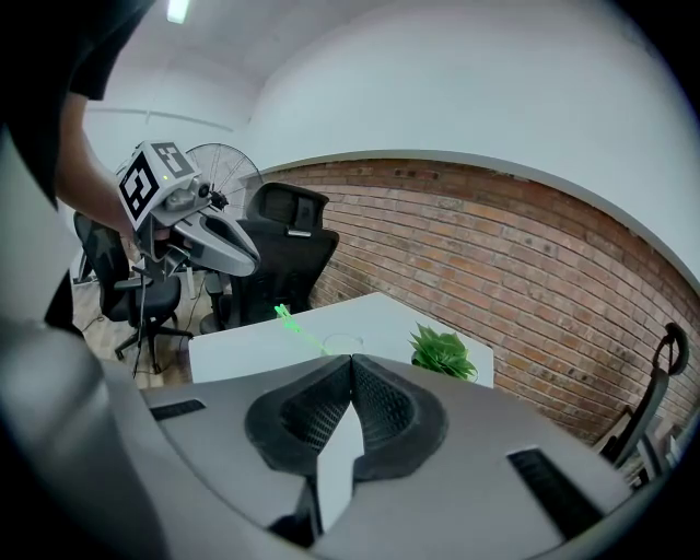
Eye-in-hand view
Please compute the straight-line distance between point (481,287) and point (221,253). Answer in millimeters. Just the number.
Answer: 807
What's nearer the camera in this picture, point (221,253) or point (270,288)?
Answer: point (221,253)
Which object has the greater depth, point (359,328) or point (248,308)?
Answer: point (248,308)
Depth of point (481,287) from the viewer in millimeters? Just the number.
Answer: 579
distance from camera to point (440,177) in millimeters? Just the number.
Answer: 625
